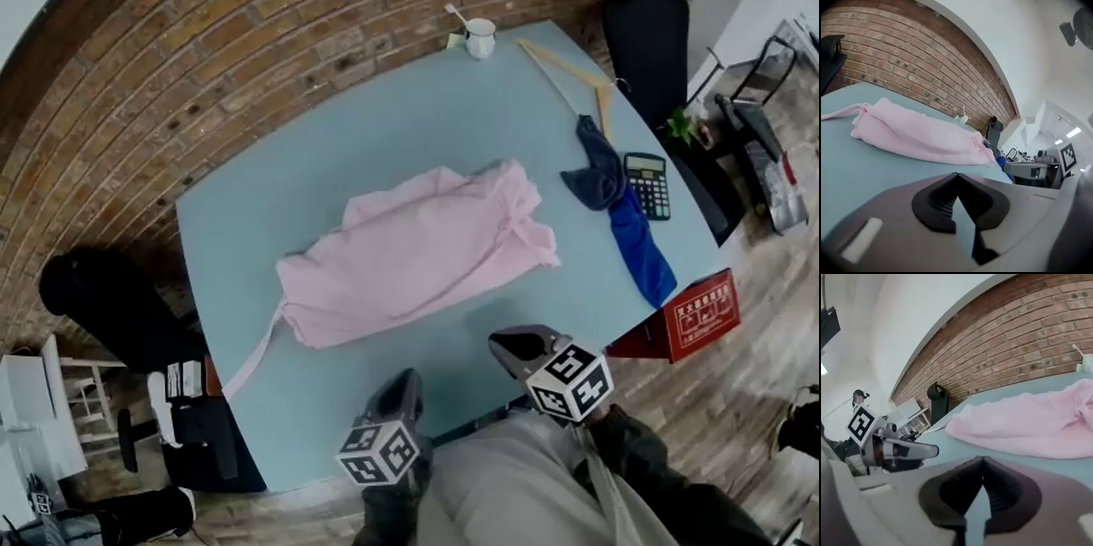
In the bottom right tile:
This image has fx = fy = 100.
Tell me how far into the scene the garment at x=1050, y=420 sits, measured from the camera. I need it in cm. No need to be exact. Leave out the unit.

18

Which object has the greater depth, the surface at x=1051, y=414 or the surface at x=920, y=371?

surface at x=920, y=371

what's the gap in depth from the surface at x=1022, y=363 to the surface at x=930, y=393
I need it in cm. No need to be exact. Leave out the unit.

60

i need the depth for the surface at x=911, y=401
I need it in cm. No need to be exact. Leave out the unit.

170

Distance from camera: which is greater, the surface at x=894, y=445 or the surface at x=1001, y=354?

surface at x=1001, y=354

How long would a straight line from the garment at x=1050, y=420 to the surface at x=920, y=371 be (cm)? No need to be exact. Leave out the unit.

149

